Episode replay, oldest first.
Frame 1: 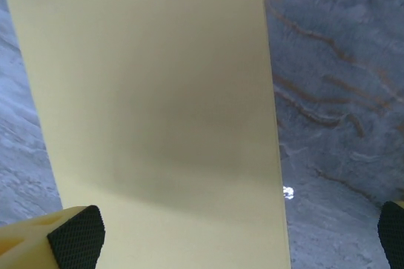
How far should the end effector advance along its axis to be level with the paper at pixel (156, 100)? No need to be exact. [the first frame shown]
About 1 inch, forward only.
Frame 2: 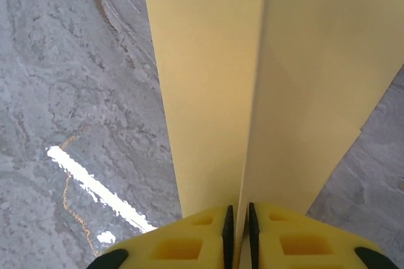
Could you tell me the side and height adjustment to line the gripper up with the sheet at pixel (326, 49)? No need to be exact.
1 inch right and 2 inches up in the gripper's own frame.
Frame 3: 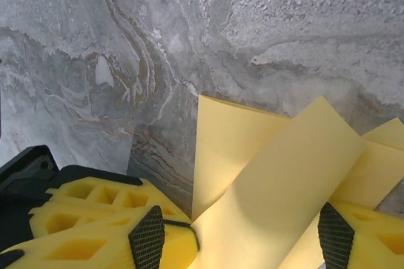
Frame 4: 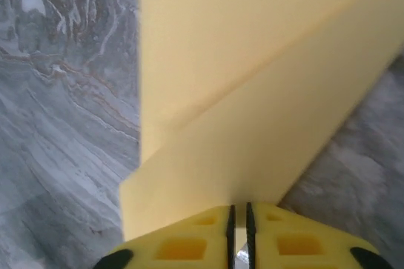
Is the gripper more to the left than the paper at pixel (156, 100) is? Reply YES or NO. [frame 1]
NO
